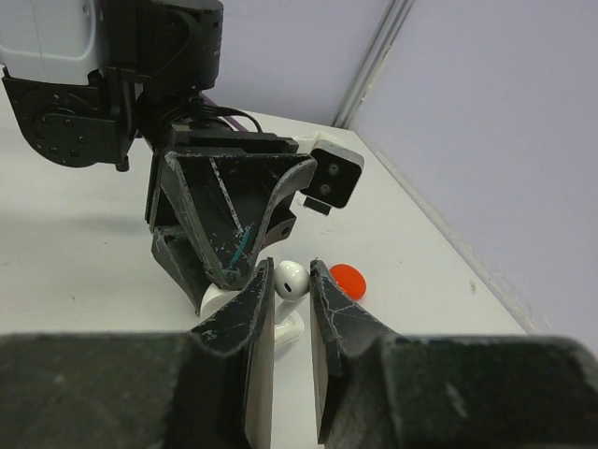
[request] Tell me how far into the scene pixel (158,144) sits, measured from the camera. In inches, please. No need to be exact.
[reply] 10 in
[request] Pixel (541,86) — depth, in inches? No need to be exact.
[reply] 20 in
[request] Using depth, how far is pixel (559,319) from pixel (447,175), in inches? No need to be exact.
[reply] 11 in
